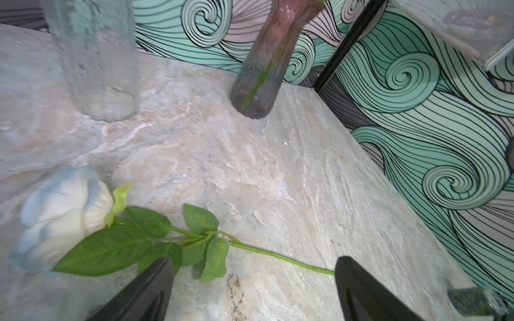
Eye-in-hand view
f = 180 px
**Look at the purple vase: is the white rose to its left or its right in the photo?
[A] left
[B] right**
A

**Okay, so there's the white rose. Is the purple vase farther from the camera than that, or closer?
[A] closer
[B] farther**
B

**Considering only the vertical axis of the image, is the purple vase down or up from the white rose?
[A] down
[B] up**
B

